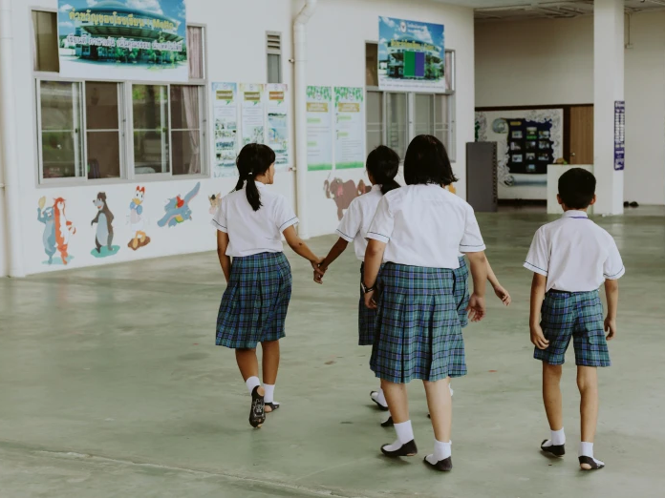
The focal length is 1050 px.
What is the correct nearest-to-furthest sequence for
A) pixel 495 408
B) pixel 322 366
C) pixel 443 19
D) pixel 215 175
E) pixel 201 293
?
pixel 495 408
pixel 322 366
pixel 201 293
pixel 215 175
pixel 443 19

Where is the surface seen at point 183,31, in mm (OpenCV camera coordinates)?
(-1683, -2462, 11936)

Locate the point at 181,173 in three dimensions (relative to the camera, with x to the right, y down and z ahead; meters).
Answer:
(-1.76, -0.88, 12.25)

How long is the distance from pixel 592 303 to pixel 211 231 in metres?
8.94

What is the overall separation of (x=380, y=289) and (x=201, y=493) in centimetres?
101

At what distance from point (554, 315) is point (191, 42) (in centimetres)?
895

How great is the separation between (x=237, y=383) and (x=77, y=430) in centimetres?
110

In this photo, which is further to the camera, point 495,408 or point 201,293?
point 201,293

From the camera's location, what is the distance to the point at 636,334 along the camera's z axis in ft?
22.1

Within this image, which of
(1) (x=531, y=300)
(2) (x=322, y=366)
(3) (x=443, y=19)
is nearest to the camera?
(1) (x=531, y=300)

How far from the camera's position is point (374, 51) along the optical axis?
15.2m

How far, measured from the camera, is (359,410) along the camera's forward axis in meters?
4.94

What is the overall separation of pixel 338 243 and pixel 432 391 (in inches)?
39.7

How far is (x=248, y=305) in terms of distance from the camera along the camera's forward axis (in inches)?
187

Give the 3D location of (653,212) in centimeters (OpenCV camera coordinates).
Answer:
(517, -59, 1691)

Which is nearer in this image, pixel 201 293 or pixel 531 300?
pixel 531 300

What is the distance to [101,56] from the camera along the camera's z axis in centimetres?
1095

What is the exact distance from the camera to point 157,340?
6862 mm

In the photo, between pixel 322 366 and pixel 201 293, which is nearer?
pixel 322 366

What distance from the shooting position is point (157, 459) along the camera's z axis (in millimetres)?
4208

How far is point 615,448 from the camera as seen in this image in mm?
4209

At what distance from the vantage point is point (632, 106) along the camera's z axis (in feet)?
61.3

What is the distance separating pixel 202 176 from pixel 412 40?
4.95m
